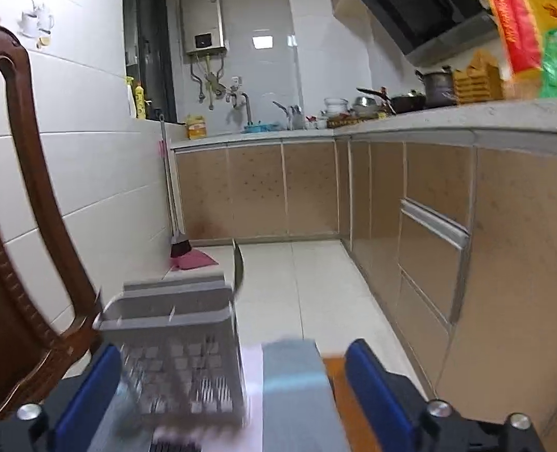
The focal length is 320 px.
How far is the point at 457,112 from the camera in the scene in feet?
1.972

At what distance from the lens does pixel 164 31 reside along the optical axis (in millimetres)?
2300

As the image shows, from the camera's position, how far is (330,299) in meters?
1.486

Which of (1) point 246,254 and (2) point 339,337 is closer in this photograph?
(2) point 339,337

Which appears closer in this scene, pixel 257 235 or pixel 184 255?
pixel 184 255

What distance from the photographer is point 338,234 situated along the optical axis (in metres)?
2.334

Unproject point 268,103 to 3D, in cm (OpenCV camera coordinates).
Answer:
(-6.0, -102.2, 254.0)

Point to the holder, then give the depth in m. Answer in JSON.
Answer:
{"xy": [177, 353], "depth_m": 0.283}

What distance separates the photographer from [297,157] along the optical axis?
86.12 inches

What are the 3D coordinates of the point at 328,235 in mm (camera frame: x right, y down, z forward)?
(371, 66, 2342)

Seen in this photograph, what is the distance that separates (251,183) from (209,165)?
31.9cm

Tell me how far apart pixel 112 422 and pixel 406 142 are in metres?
1.046

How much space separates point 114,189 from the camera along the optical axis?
1300mm

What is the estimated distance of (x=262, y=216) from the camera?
2.308m

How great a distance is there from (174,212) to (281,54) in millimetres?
1596

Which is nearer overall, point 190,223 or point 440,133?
point 440,133

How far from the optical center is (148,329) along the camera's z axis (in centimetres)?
27.1

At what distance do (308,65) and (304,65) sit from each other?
0.031m
